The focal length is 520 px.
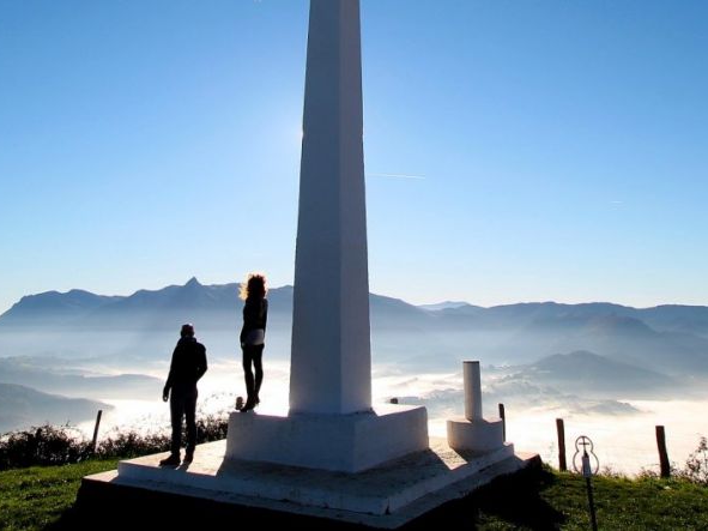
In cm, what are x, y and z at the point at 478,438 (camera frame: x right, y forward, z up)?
(183, 760, -253)

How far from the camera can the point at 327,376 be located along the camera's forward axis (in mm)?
6552

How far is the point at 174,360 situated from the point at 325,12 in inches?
199

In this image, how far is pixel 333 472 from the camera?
5.84 meters

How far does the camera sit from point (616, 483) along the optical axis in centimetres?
803

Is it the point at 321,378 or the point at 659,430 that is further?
the point at 659,430

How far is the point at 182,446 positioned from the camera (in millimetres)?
10103

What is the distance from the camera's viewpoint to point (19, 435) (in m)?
12.5

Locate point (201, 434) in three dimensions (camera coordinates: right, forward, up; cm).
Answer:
(-380, 1312, -423)

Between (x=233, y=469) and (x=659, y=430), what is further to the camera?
(x=659, y=430)

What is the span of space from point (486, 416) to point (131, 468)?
5.10 meters

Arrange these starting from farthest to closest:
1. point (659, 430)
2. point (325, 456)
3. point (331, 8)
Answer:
1. point (659, 430)
2. point (331, 8)
3. point (325, 456)

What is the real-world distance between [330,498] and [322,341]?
79.9 inches

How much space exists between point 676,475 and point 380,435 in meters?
7.20

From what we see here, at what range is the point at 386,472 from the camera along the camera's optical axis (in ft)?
19.2

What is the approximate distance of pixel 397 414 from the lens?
22.3ft

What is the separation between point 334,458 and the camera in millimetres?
5972

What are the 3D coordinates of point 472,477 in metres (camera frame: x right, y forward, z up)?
(1.49, 6.52, -2.67)

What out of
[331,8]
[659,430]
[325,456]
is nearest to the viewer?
[325,456]

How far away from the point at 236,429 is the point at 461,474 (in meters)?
2.93

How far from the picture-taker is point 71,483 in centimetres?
871

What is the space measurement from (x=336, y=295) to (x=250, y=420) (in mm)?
1951
